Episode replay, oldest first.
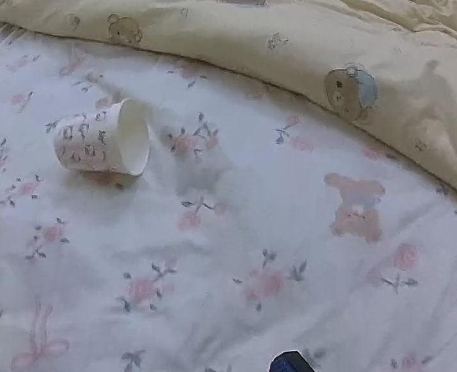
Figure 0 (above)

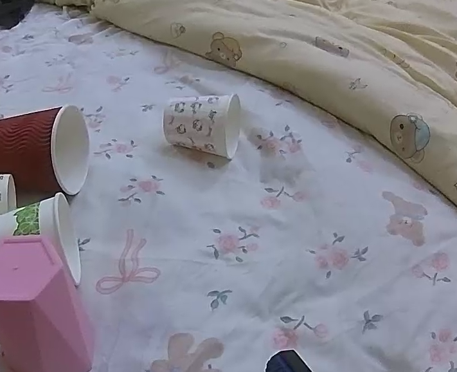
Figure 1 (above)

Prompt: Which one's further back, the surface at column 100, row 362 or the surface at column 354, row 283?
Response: the surface at column 354, row 283

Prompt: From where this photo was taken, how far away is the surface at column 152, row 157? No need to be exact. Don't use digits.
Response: forty-three centimetres

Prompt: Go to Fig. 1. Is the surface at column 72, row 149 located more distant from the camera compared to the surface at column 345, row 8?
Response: no

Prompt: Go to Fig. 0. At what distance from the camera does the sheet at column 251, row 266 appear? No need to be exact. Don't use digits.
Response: twenty-nine centimetres

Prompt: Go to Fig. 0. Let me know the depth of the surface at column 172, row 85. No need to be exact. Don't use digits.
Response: forty-two centimetres

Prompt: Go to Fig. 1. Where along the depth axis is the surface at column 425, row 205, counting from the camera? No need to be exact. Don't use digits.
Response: thirty-nine centimetres

